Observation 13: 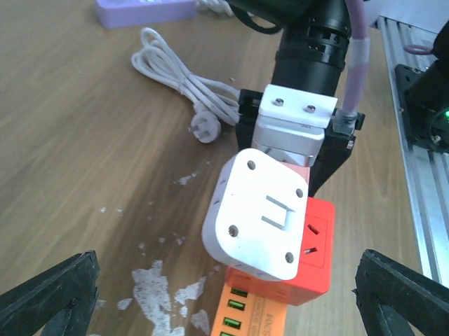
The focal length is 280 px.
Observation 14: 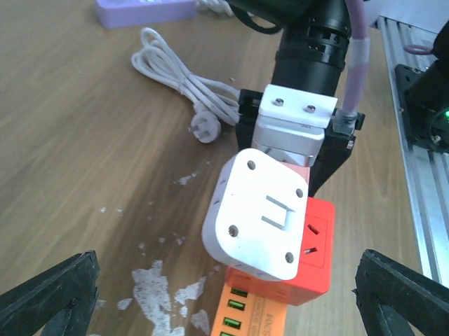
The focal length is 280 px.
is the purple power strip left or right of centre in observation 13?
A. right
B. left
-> B
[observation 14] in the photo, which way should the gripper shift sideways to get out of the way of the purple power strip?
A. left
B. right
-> B
